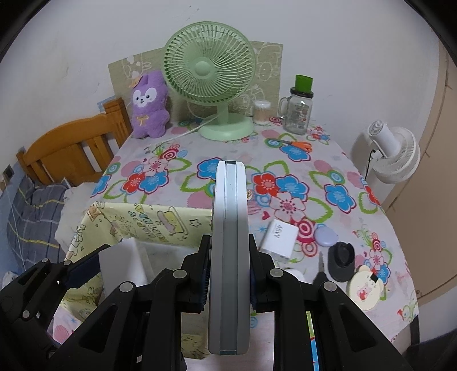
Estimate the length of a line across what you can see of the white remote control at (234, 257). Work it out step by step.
Actual size ≈ 2.0 cm
Opposite edges: (210, 257), (249, 258)
Size in pixels = √((249 − 210)² + (258 − 257)²) = 39 px
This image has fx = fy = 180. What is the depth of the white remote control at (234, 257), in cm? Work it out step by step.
Depth = focal length × actual size / size in pixels = 180 × 2.0 / 39 = 9.2 cm
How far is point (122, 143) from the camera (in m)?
0.575
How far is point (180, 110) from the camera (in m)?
0.560
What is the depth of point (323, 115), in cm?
58.3
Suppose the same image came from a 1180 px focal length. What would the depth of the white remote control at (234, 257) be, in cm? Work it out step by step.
Depth = focal length × actual size / size in pixels = 1180 × 2.0 / 39 = 60.5 cm
